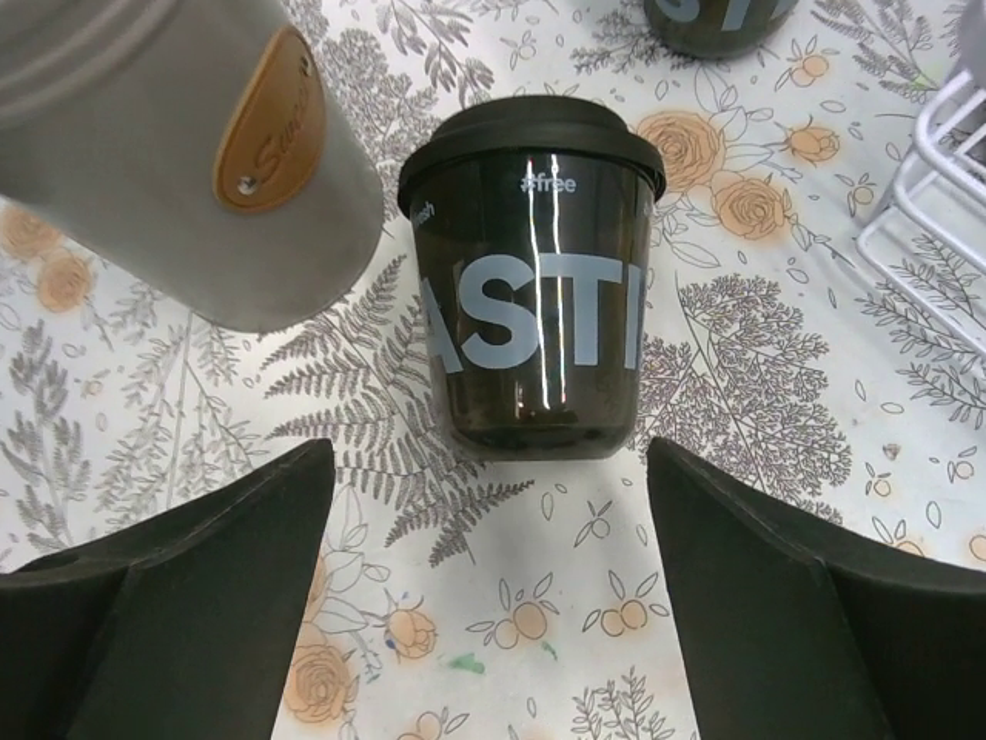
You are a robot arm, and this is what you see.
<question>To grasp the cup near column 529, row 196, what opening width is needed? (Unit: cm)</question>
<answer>approx. 6.9 centimetres</answer>
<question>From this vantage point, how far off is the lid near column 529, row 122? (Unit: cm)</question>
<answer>approx. 17.1 centimetres</answer>
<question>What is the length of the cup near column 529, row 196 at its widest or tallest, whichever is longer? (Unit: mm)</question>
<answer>approx. 107 millimetres</answer>
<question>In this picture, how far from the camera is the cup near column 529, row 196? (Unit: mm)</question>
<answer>approx. 170 millimetres</answer>
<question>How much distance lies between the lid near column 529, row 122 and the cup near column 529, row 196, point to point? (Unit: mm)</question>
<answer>approx. 21 millimetres</answer>
